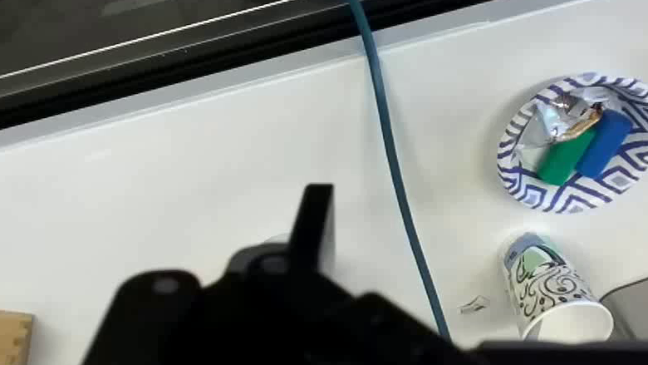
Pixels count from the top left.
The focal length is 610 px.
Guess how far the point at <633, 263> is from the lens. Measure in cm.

66.8

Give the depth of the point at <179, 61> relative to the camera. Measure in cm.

55.9

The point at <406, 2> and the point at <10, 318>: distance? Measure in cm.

47.8

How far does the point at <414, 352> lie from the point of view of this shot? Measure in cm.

8.6

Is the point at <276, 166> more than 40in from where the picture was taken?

No

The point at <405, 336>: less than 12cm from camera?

Yes

